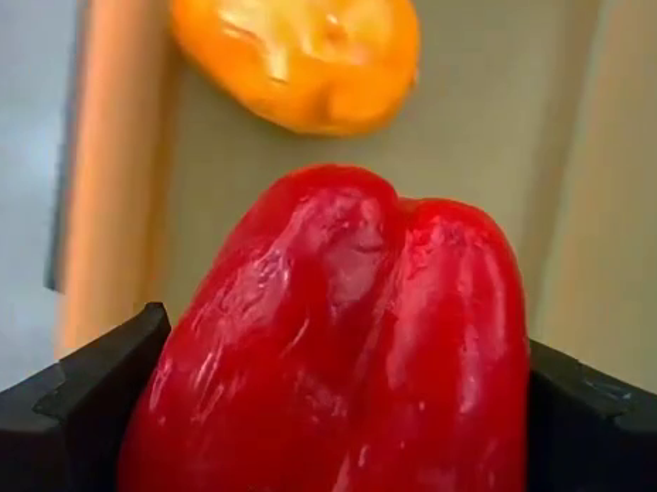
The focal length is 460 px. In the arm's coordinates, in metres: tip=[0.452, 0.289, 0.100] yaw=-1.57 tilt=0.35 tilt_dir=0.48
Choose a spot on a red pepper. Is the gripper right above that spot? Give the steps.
Red pepper: pixel (337, 388)
Where the gripper would land: (304, 324)
Gap right in the picture ≈ 0.008 m
Gap up in the picture ≈ -0.001 m
Picture right, in the arm's axes = (cos(yaw), sin(yaw)) = (cos(-1.57), sin(-1.57)) = (0.001, -1.000)
Picture up, in the arm's axes = (-sin(yaw), cos(yaw)) = (1.000, 0.001)
Move = gap right · picture right + gap up · picture up = 0.008 · (0.001, -1.000) + (-0.001) · (1.000, 0.001) = (-0.001, -0.008) m
New position = tip + move = (0.452, 0.289) + (-0.001, -0.008) = (0.451, 0.281) m
Length of the move = √((-0.001)² + (-0.008)²) = 0.008 m
Lined up (within 0.02 m)? 0.008 < 0.02, so yes
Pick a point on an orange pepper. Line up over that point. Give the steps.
Orange pepper: pixel (309, 48)
Where the gripper would land: (304, 324)
Gap right in the picture ≈ -0.001 m
Gap up in the picture ≈ 0.078 m
Picture right, in the arm's axes = (cos(yaw), sin(yaw)) = (cos(-1.57), sin(-1.57)) = (0.001, -1.000)
Picture up, in the arm's axes = (-sin(yaw), cos(yaw)) = (1.000, 0.001)
Move = gap right · picture right + gap up · picture up = -0.001 · (0.001, -1.000) + 0.078 · (1.000, 0.001) = (0.078, 0.001) m
New position = tip + move = (0.452, 0.289) + (0.078, 0.001) = (0.530, 0.290) m
Length of the move = √(0.078² + 0.001²) = 0.078 m
Lined up before moving (within 0.02 m)? 0.078 ≥ 0.02, so no
